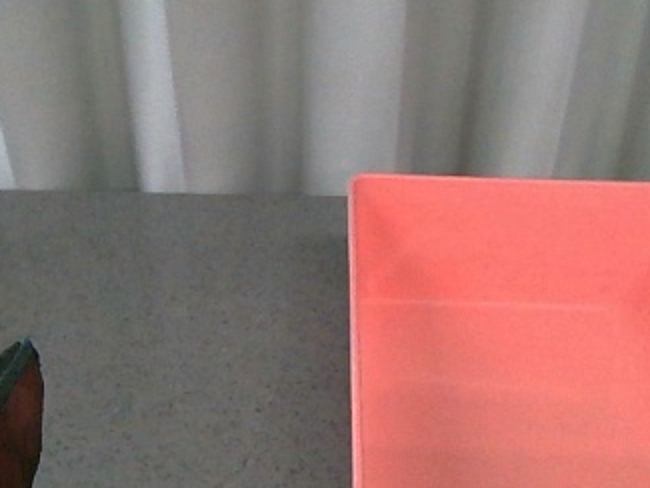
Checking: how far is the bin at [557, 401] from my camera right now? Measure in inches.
20.0 in.
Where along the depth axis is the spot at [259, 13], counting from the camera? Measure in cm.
Estimated at 65.6 cm.
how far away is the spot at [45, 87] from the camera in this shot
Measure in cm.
Roughly 68.3 cm.
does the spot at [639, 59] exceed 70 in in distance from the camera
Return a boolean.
False
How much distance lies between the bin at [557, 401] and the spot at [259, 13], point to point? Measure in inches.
About 15.1 in, straight-line.
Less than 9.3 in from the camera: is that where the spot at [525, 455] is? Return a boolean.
False
